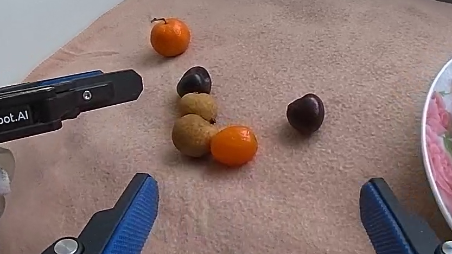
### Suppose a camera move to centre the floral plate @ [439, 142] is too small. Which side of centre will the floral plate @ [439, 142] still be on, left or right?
right

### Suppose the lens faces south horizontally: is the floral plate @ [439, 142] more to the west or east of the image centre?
west

